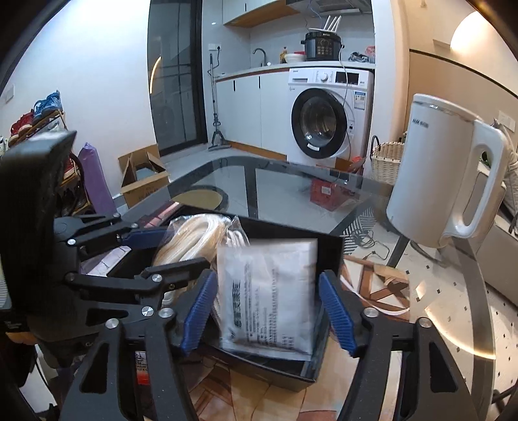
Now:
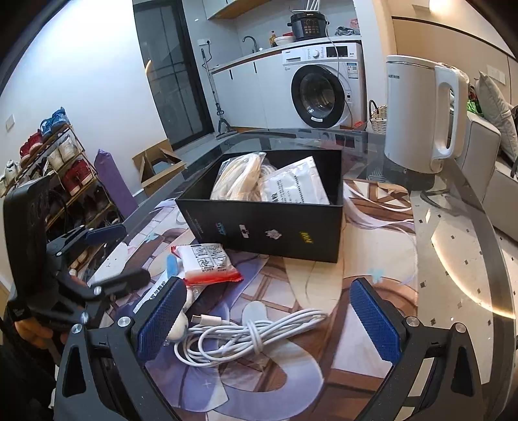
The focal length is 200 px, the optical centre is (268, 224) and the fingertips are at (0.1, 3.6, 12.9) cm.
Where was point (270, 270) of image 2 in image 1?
[213, 387]
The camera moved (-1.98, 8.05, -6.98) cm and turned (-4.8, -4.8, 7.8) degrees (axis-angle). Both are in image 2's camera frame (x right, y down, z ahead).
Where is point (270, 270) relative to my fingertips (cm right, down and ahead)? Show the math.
In image 1: (213, 387)
Lens distortion: too large to triangulate
Depth by eye ≈ 20.5 cm
Right of the camera ≈ 0.2 cm
Down from the camera ≈ 4.9 cm
From the fingertips = (right, down, depth) - fingertips = (0.2, 4.9, 20.5) - (0.1, 3.6, 12.9) = (0.1, 1.3, 7.6) cm
Is that point where the fingertips would close? no
